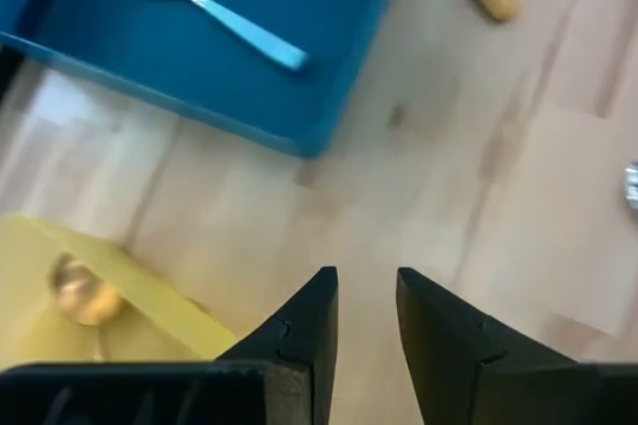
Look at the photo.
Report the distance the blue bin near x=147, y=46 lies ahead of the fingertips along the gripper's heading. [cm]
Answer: 20.4 centimeters
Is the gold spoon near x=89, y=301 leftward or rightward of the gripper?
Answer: left
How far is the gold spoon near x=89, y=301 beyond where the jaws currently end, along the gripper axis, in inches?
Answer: 3.9 inches
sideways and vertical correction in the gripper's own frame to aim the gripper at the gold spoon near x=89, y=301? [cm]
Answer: left by 15.7 centimeters and down by 7.1 centimeters
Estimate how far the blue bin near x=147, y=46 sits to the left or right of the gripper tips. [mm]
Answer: left by 146 millimeters
